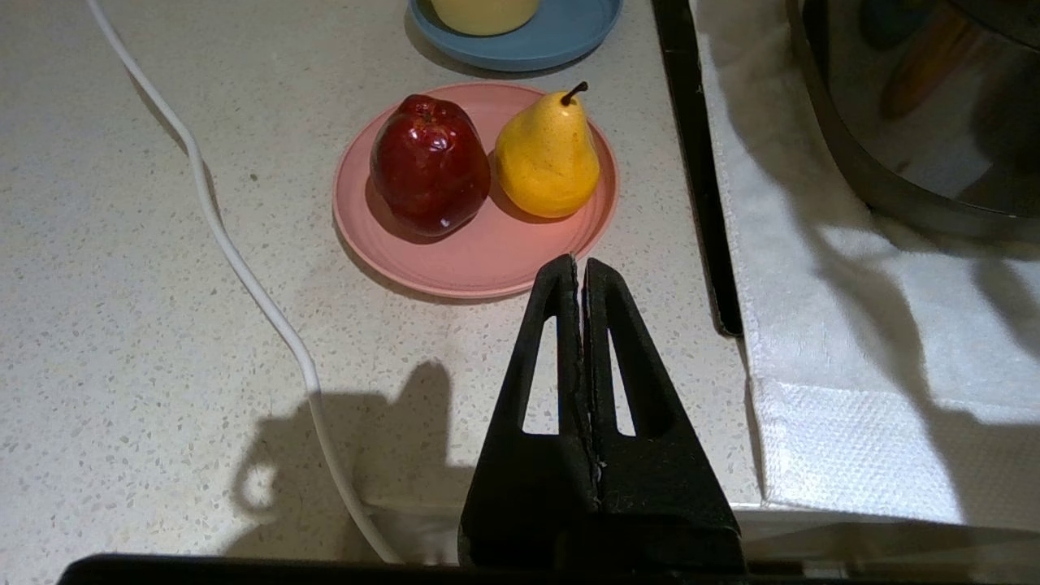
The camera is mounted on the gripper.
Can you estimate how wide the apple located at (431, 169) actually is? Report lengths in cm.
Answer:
6.9 centimeters
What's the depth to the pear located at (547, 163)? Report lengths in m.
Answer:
0.322 meters
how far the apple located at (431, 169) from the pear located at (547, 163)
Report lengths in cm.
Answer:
7.0 centimeters
